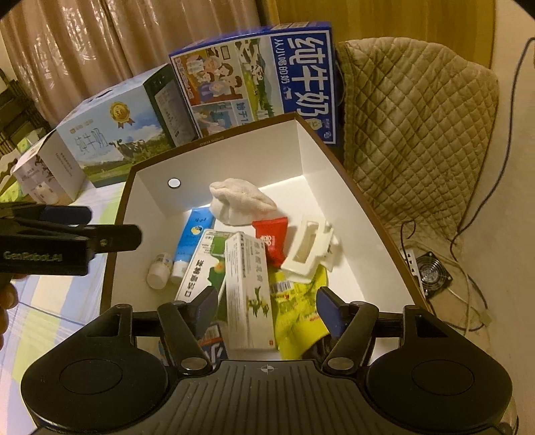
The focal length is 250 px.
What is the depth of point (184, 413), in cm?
4.0
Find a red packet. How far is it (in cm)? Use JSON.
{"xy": [273, 239], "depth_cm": 29.9}
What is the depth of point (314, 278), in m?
0.274
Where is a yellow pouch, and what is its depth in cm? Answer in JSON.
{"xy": [297, 317], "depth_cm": 23.5}
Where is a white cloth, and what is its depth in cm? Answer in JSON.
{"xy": [239, 200], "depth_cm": 30.1}
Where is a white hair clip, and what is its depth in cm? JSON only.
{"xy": [309, 249], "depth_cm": 28.2}
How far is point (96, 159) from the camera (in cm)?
44.6
